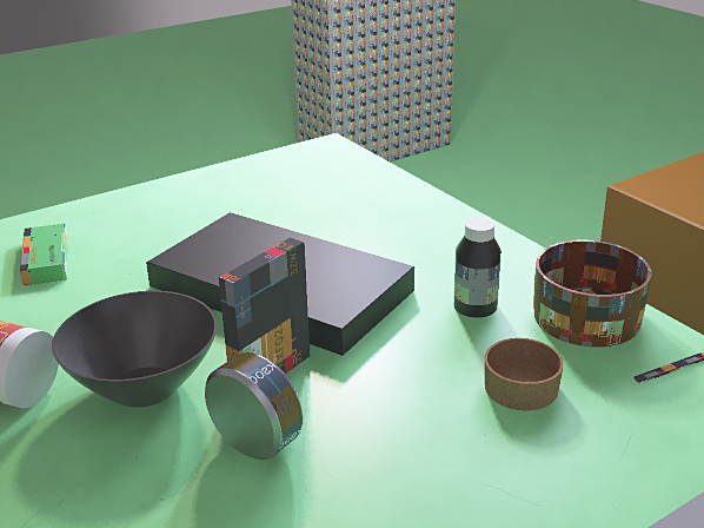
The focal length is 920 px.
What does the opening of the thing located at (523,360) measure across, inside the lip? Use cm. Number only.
6.6
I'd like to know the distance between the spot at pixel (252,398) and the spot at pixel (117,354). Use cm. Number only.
20.7
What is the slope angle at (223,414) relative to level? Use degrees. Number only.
90
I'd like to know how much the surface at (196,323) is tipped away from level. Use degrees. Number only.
59
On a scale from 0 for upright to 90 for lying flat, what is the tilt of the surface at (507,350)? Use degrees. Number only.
3
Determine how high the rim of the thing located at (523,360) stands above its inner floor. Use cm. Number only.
2.3
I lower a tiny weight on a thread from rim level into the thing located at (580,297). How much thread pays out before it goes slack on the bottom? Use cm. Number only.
5.6
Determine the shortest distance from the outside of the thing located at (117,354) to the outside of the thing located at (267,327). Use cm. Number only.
1.1
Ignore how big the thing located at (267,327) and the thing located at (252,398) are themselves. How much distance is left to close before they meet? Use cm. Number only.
2.0
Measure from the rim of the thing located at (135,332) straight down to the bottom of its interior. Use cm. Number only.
5.9
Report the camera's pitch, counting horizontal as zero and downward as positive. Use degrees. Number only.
30
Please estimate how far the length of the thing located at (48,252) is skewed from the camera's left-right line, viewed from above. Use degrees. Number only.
75
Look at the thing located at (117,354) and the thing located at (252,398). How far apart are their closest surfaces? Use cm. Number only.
2.8
